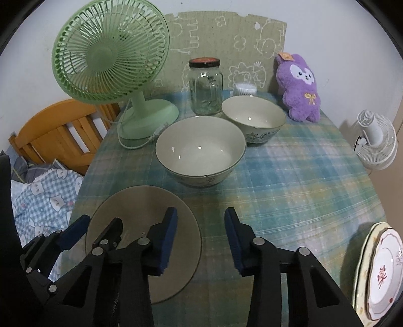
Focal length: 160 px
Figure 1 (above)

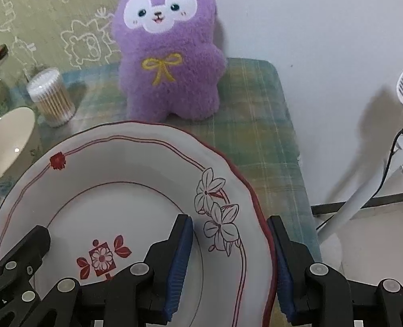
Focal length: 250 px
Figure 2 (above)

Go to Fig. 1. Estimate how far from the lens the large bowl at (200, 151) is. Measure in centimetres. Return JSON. {"result_cm": 25.1}
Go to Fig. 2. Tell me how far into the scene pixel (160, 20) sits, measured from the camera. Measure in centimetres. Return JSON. {"result_cm": 24.2}
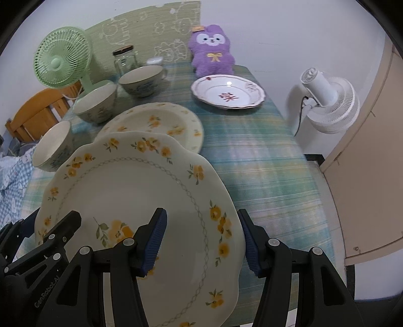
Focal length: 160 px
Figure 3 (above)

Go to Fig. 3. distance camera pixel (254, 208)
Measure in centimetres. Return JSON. {"result_cm": 20.2}
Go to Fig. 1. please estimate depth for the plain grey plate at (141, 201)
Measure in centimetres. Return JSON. {"result_cm": 16.3}
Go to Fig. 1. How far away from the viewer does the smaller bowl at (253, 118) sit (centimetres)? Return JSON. {"result_cm": 29.9}
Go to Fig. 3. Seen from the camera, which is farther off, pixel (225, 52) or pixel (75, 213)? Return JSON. {"result": "pixel (225, 52)"}
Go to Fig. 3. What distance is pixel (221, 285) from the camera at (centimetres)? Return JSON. {"result_cm": 8.7}
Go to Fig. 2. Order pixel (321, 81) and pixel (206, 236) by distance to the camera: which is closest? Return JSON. {"result": "pixel (206, 236)"}
